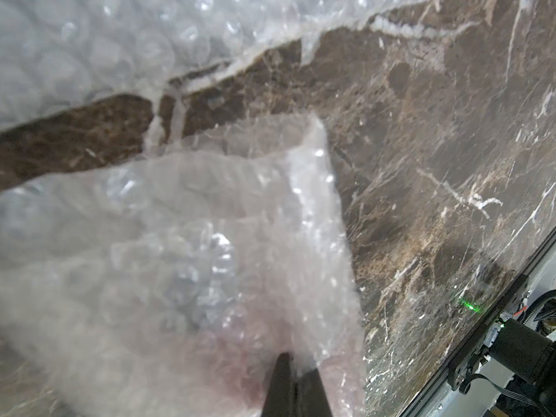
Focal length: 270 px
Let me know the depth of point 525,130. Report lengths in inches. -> Approximately 9.3in.
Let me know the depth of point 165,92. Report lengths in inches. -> Approximately 3.5in.
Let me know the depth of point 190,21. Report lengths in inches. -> Approximately 3.3in.
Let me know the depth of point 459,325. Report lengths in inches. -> Approximately 12.6in.
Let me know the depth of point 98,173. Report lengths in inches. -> Approximately 3.4in.
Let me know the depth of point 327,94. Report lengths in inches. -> Approximately 4.6in.
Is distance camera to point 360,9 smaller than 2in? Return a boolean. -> False
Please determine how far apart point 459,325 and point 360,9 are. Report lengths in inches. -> Approximately 14.1in.
